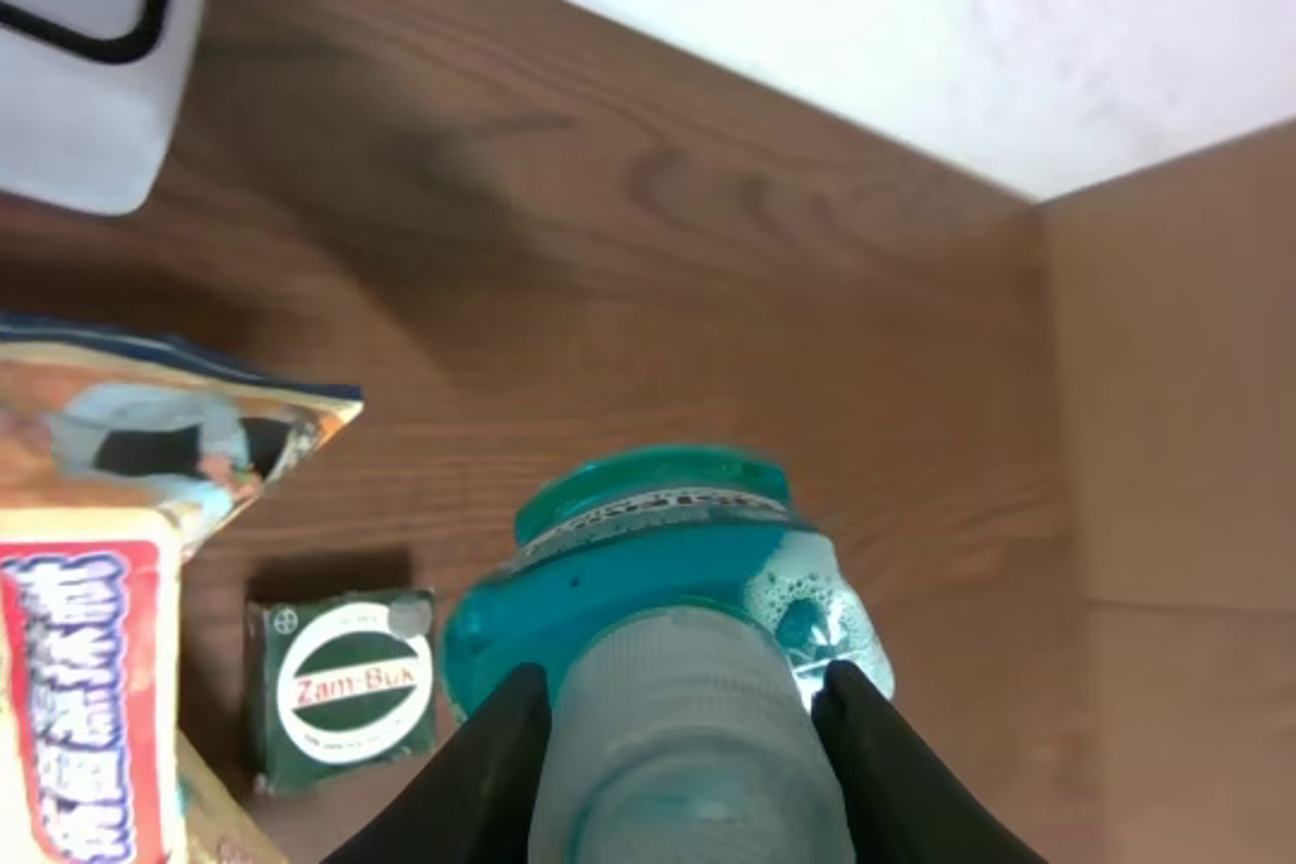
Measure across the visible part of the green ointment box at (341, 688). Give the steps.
Physical size ≈ 6.1 cm
Opposite edges: (339, 599), (344, 772)
Size in the image = √((344 − 339)² + (772 − 599)²) = 173 px
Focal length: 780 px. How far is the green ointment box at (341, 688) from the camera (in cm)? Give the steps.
Depth = focal length × physical size / size in the image = 780 × 6.1 / 173 = 27.5 cm
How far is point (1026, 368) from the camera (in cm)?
74.0
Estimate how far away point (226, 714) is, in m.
0.273
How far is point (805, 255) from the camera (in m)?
0.526
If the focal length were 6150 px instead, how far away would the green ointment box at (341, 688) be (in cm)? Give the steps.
Depth = focal length × physical size / size in the image = 6150 × 6.1 / 173 = 216.8 cm
